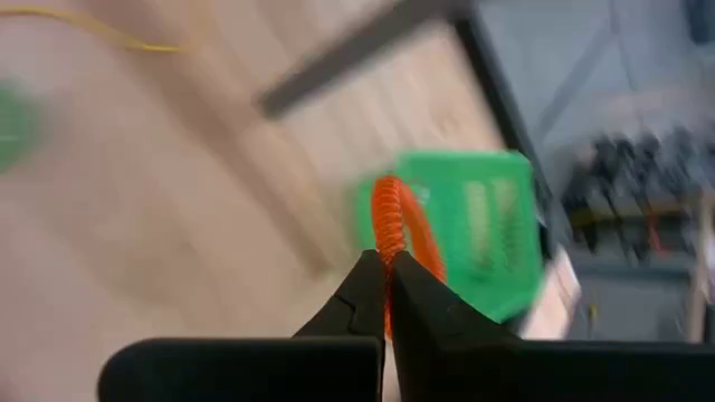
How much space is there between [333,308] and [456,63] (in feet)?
1.079

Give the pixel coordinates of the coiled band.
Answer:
(393, 223)

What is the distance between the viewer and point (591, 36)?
301.5 centimetres

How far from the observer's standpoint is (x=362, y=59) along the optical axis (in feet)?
0.865

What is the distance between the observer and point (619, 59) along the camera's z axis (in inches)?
132.46

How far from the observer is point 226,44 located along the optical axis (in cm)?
19.9

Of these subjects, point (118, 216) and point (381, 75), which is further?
point (381, 75)

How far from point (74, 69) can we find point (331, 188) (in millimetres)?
142

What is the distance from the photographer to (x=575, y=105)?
9.132 ft

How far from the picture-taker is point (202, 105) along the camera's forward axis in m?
0.188

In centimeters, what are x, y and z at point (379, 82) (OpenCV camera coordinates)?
(2.0, -9.1, 27.4)

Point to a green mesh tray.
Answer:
[491, 241]

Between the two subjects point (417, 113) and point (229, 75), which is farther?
point (417, 113)

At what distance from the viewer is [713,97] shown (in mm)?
2958

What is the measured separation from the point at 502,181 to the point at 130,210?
10.09 inches

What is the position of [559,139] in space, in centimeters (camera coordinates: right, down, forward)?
(147.4, -46.1, 258.6)

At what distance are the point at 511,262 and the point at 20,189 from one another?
1.007ft

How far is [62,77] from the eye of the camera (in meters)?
0.152

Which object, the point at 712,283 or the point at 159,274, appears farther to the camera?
the point at 712,283
